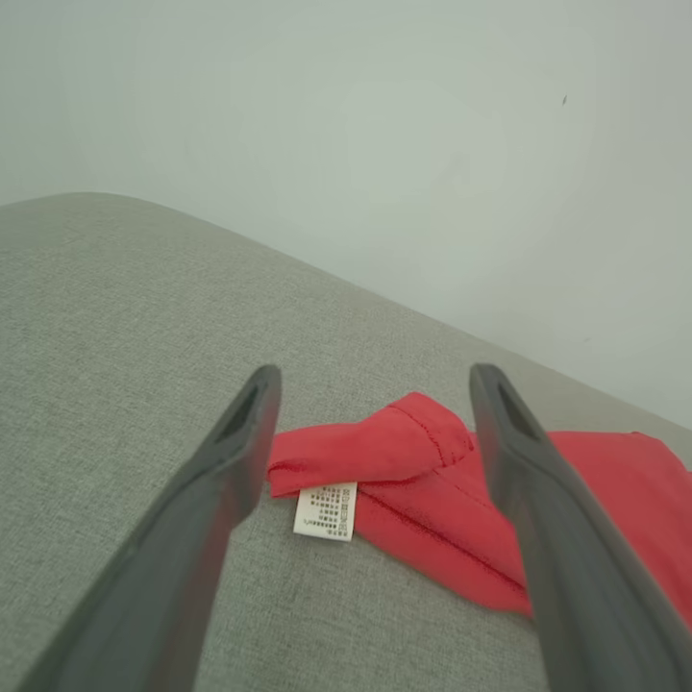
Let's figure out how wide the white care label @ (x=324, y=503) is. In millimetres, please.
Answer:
Maybe 26 millimetres.
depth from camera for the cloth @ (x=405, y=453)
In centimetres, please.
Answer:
22.3 centimetres from the camera.
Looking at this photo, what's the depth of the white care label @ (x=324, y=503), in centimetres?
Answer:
The depth is 21.2 centimetres.
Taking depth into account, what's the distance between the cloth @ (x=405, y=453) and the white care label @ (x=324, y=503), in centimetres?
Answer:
About 4.5 centimetres apart.
